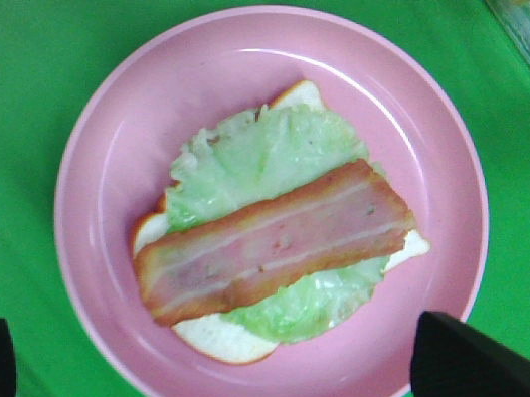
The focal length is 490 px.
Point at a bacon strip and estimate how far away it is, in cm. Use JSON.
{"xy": [346, 218], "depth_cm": 23.8}
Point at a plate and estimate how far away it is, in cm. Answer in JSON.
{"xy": [222, 62], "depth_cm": 24.6}
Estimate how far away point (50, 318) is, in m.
0.260
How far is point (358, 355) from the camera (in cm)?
26.3
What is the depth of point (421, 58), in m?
0.272
